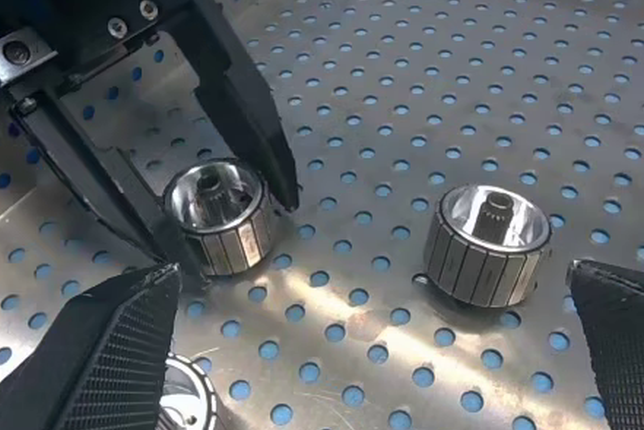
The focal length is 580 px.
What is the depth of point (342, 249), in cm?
22.4
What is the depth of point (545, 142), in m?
0.255
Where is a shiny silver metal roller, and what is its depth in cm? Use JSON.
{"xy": [487, 246], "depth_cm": 18.0}
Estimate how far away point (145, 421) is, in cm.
8.5
